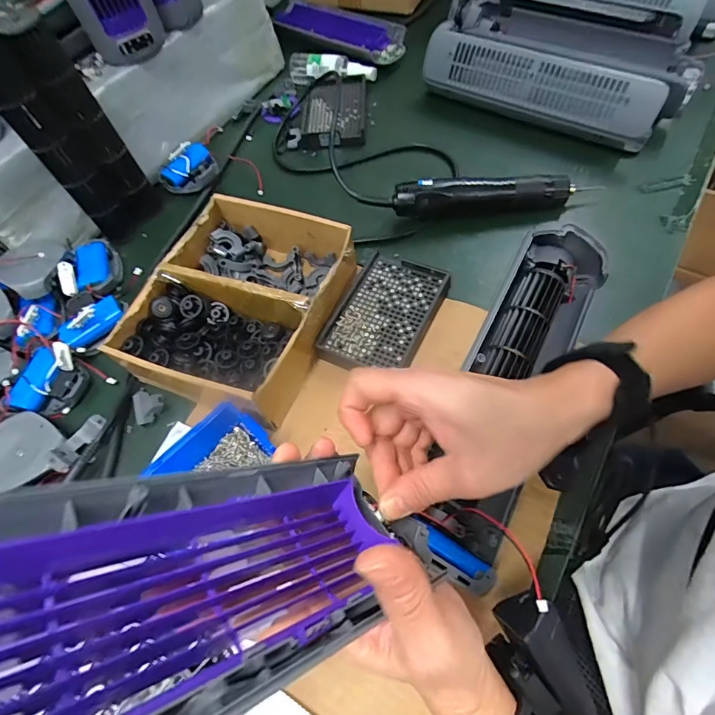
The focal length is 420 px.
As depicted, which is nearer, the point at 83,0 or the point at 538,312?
the point at 538,312

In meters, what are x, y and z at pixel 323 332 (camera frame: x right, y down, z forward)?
(-0.035, -0.026, 0.422)

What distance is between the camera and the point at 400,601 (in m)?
0.162

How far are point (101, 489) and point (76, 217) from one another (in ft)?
1.682

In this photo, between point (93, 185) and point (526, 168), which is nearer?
point (93, 185)

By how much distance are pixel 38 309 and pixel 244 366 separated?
249mm

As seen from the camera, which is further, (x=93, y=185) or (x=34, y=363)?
(x=93, y=185)

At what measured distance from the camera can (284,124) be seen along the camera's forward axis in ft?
2.040

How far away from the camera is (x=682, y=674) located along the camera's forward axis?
0.741 feet

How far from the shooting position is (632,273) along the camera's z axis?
1.592 feet

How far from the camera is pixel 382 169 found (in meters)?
0.554

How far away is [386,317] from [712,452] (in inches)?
25.92

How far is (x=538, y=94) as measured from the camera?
0.537 metres

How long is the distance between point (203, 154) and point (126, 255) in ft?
0.564

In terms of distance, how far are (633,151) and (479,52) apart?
0.820 ft

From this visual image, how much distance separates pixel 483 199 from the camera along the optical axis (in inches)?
18.74

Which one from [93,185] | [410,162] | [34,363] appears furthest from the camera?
[410,162]

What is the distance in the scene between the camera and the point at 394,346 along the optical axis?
40.8 centimetres

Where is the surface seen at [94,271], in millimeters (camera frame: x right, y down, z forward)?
(-310, -101, 495)

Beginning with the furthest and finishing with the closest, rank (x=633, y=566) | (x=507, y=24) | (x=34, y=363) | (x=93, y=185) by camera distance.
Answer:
(x=507, y=24) > (x=93, y=185) > (x=34, y=363) > (x=633, y=566)

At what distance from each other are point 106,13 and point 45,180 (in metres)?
0.197

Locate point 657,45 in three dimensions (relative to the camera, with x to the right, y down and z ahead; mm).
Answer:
(386, -401, 539)

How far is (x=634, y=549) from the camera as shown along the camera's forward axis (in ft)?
1.205
